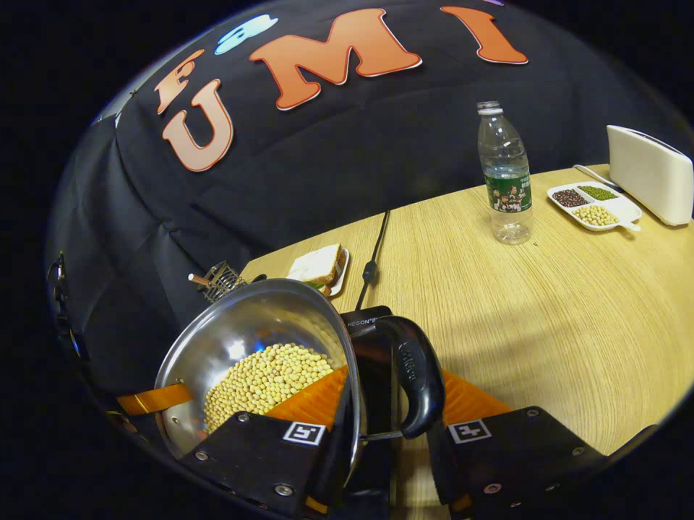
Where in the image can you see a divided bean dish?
(592, 205)

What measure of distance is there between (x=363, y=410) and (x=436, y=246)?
307 mm

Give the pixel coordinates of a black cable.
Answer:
(371, 265)

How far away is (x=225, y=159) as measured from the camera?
501 mm

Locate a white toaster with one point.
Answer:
(650, 174)

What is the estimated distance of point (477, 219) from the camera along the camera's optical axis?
34.3 cm

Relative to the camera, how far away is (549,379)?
0.371ft

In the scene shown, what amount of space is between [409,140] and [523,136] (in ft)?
0.95

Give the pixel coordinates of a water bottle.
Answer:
(505,174)

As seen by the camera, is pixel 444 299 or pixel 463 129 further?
pixel 463 129

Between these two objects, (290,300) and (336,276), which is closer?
(290,300)

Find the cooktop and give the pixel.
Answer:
(366,321)

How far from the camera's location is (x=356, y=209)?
1.883 ft

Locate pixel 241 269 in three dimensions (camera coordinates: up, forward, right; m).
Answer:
(-0.035, 0.727, -0.358)

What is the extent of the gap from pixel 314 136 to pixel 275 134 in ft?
0.32

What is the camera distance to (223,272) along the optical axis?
1.400 ft

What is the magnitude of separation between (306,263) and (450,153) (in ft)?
1.36

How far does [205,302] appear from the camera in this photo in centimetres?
74.9

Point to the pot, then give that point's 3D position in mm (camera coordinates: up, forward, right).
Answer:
(245, 325), at (-77, 222, -111)

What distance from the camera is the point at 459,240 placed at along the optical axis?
324 mm

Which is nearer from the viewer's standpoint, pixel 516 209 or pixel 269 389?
pixel 269 389

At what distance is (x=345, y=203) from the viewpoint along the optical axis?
0.57 m

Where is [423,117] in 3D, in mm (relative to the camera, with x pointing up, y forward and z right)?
(355, 392, 150)
